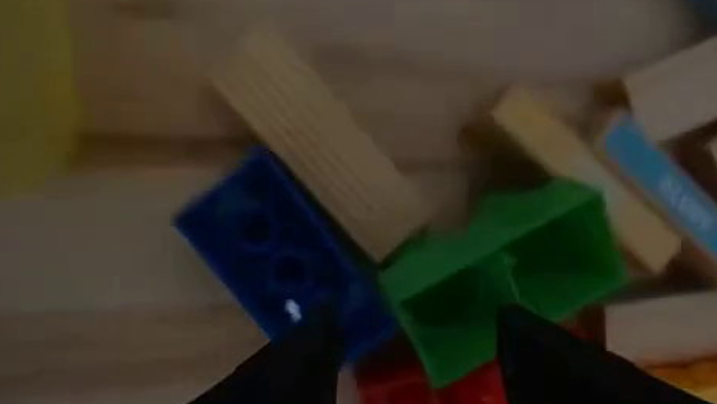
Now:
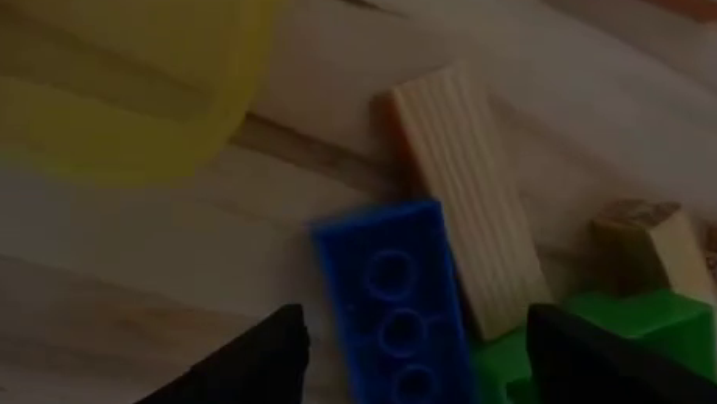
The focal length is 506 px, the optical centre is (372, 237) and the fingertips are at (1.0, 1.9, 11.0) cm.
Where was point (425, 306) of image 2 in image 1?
[297, 248]
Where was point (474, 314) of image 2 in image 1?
[356, 242]
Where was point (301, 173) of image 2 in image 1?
[163, 171]
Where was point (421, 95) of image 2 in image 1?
[235, 67]
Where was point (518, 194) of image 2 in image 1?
[360, 123]
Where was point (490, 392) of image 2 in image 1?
[390, 310]
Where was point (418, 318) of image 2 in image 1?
[297, 258]
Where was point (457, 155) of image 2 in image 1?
[287, 107]
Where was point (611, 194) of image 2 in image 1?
[478, 94]
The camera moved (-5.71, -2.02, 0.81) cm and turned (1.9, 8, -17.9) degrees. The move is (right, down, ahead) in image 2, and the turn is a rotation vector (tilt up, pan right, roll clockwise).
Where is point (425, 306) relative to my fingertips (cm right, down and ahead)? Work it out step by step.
Match in image 1: (297, 248)
Lens distortion: small
With the camera's turn undone = (297, 248) rotated by (-1.9, -8, 17.9) degrees = (221, 230)
Disparity in x = 221 − 425 = -204 px
Pixels from centre = 221 − 372 = -151 px
Depth = (focal length × move right − pixels from centre × move ahead) / disparity = (506 × (-5.71) − (-151) × 0.81) / (-204) = (-2889.26 − (-122.31)) / (-204) = -2766.95 / (-204) = 13.6 cm
Right of the camera = (x − centre x) × depth / focal length = (425 − 372) × 13.6 / 506 = 1.4 cm
Down from the camera = (y − centre y) × depth / focal length = (306 − 237) × 13.6 / 506 = 1.9 cm
From the fingertips = (right, down, depth) − fingertips = (1.4, 1.9, 13.6) − (1.0, 1.9, 11.0) = (0.4, 0.0, 2.6) cm
Between the fingers? no
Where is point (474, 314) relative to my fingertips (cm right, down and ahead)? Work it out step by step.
Match in image 1: (356, 242)
Lens distortion: small
With the camera's turn undone = (356, 242) rotated by (-1.9, -8, 17.9) degrees = (282, 242)
Disparity in x = 282 − 474 = -192 px
Pixels from centre = 282 − 372 = -90 px
Depth = (focal length × move right − pixels from centre × move ahead) / disparity = (506 × (-5.71) − (-90) × 0.81) / (-192) = (-2889.26 − (-72.9)) / (-192) = -2816.36 / (-192) = 14.7 cm
Right of the camera = (x − centre x) × depth / focal length = (474 − 372) × 14.7 / 506 = 3.0 cm
Down from the camera = (y − centre y) × depth / focal length = (314 − 237) × 14.7 / 506 = 2.2 cm
From the fingertips = (right, down, depth) − fingertips = (3.0, 2.2, 14.7) − (1.0, 1.9, 11.0) = (2.0, 0.3, 3.7) cm
Between the fingers? no
